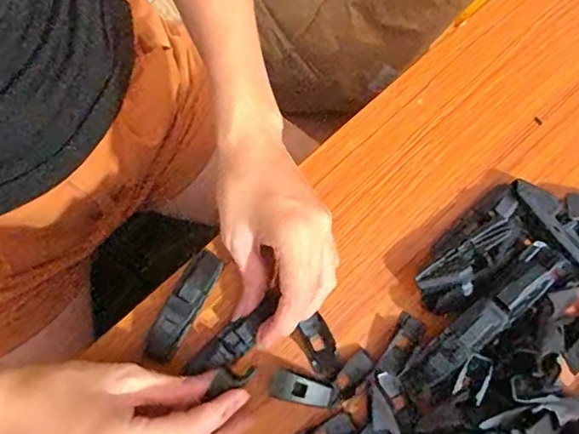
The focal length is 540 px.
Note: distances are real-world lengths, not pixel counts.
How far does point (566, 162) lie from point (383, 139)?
0.133m

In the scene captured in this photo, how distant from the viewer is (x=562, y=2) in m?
0.404

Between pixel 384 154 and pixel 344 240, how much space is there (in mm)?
68

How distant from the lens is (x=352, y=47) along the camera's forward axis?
2.645 ft

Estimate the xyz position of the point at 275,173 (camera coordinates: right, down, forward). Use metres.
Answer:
(-0.008, -0.025, 0.313)

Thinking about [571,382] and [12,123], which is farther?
[12,123]

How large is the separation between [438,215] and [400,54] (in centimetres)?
48.9

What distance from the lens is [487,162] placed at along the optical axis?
382 mm

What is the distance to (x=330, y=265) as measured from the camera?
0.330 m

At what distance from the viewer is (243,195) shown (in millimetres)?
317

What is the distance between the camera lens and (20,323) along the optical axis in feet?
1.636

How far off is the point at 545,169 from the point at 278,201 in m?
0.206

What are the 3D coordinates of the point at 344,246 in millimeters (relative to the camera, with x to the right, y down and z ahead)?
(37, 20, 365)

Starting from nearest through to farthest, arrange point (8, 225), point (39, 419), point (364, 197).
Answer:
point (39, 419), point (364, 197), point (8, 225)

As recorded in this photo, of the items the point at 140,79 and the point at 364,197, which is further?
the point at 140,79

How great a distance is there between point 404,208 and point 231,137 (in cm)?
13.1

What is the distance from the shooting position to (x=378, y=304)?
0.360m

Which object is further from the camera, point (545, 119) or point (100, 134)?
point (100, 134)

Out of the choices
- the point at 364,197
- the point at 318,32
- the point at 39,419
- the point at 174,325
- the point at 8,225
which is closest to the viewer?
the point at 39,419

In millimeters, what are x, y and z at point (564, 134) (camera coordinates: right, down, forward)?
(199, -60, 392)

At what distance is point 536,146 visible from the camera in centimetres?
38.8

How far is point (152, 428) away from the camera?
0.271 m

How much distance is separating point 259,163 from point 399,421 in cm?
18.0
